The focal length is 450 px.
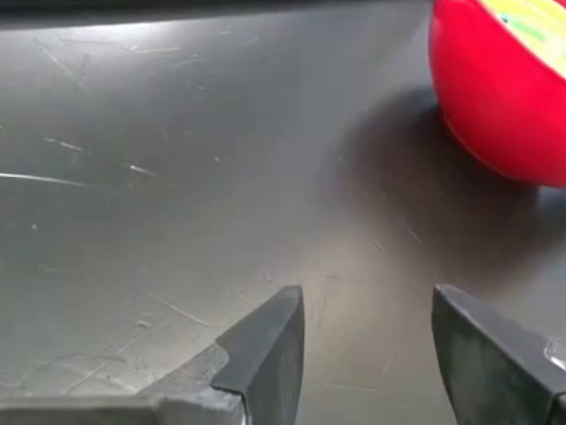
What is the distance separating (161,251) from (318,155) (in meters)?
0.124

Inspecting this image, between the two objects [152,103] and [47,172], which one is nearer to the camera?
[47,172]

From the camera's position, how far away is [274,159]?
269 millimetres

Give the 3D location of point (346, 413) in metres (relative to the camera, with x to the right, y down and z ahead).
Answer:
(0.027, 0.087, 0.187)

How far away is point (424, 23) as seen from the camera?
0.491m

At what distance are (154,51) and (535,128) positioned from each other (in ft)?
0.822

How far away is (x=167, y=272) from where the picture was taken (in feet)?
0.656

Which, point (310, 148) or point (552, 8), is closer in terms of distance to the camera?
point (310, 148)

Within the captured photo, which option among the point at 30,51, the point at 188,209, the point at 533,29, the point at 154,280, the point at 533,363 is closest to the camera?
the point at 533,363

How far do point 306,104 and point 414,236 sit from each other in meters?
0.119

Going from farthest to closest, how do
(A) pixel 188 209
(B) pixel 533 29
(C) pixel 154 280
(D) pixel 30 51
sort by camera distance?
(B) pixel 533 29 → (D) pixel 30 51 → (A) pixel 188 209 → (C) pixel 154 280

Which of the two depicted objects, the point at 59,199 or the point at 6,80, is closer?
the point at 59,199

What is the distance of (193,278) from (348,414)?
91 millimetres

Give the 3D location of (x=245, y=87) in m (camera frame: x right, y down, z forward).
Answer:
(-0.024, -0.083, 0.301)

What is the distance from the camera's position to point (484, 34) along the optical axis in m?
0.274

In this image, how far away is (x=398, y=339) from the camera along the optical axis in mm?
220

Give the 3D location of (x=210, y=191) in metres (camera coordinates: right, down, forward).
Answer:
(-0.037, -0.011, 0.236)

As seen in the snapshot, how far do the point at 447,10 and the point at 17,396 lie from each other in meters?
0.325

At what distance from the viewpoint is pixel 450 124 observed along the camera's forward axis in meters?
0.356

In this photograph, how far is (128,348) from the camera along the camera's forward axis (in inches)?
6.89

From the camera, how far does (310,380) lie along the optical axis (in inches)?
7.53

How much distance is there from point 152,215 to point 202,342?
66 millimetres

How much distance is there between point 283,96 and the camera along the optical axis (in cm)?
30.9
